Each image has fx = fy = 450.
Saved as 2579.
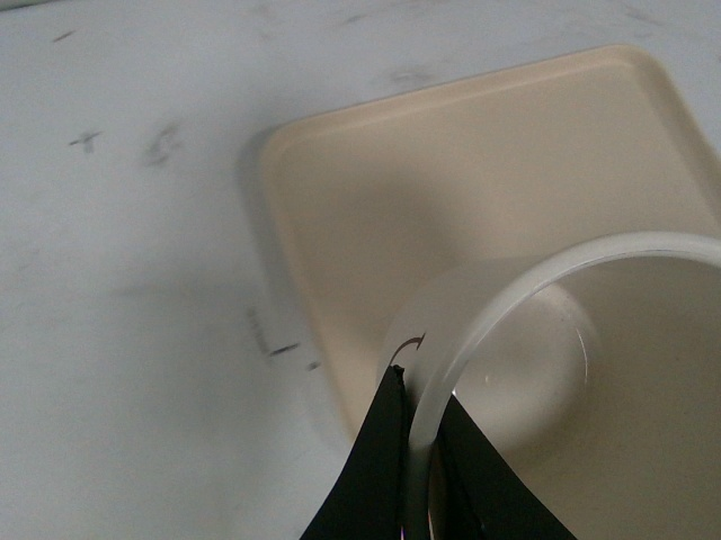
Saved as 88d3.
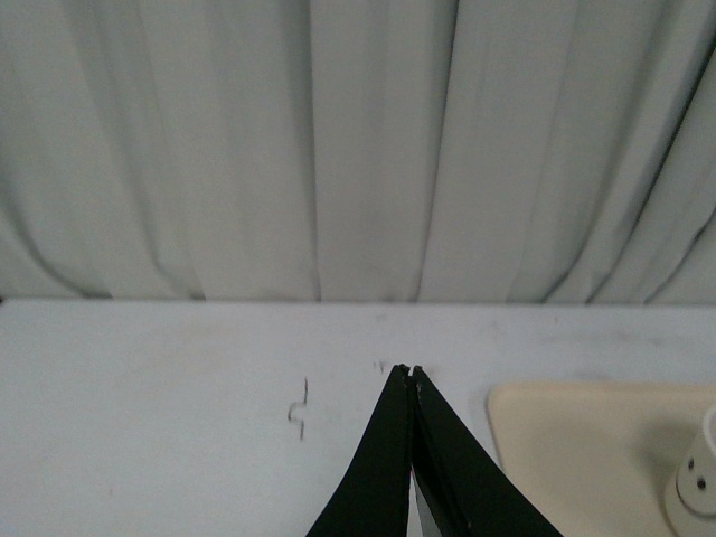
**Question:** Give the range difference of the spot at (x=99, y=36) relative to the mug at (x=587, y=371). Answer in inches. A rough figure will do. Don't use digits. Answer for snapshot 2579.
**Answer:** five inches

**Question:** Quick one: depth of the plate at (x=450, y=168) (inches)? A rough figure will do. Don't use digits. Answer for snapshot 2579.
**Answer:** twelve inches

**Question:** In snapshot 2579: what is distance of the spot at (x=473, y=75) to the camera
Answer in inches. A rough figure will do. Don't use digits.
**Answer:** thirteen inches

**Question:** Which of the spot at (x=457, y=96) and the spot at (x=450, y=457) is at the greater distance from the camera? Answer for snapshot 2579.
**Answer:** the spot at (x=457, y=96)

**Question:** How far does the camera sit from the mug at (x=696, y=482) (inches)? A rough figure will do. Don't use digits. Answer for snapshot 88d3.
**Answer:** twelve inches

